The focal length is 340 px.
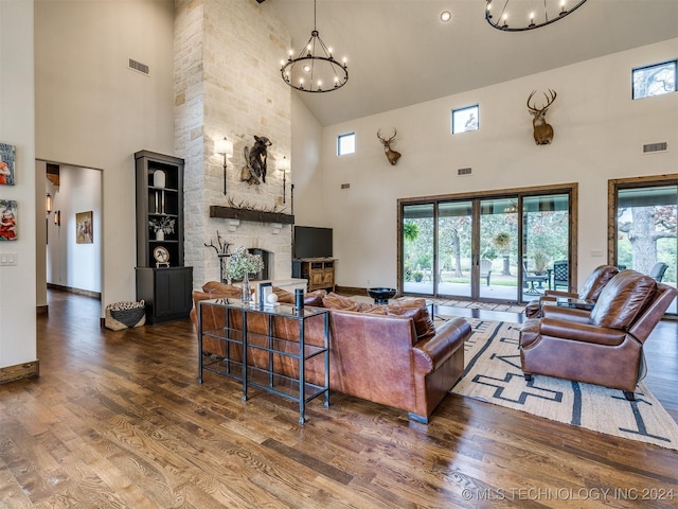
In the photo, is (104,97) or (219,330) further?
(104,97)

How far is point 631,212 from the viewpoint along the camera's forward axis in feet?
20.0

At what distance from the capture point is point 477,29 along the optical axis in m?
6.21

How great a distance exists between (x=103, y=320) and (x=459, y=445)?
557 centimetres

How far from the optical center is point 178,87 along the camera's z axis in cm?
616

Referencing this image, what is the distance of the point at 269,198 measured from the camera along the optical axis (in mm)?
6938

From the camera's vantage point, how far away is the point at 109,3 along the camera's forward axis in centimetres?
534

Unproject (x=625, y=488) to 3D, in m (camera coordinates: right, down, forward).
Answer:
(1.52, 1.24, 1.78)

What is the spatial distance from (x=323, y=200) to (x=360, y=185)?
1293 millimetres

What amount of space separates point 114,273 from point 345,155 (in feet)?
20.2

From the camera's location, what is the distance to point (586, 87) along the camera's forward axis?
20.6 feet

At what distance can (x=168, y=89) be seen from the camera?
617 cm

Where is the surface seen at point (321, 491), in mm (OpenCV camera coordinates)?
(-92, 1246, 1764)

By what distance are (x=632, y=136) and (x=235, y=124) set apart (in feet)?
23.5

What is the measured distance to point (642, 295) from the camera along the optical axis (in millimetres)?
2752

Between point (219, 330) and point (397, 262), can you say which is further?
point (397, 262)

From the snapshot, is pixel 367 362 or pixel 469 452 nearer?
pixel 469 452

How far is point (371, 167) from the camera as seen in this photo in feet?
28.8

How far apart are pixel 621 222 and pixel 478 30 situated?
14.5 ft

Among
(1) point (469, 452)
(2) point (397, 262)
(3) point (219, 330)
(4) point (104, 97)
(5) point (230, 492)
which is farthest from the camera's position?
(2) point (397, 262)

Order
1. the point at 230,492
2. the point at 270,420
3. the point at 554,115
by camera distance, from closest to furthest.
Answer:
1. the point at 230,492
2. the point at 270,420
3. the point at 554,115

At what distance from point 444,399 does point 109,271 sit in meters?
5.37

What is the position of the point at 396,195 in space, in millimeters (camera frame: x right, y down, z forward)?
(1445, -1472, 8391)
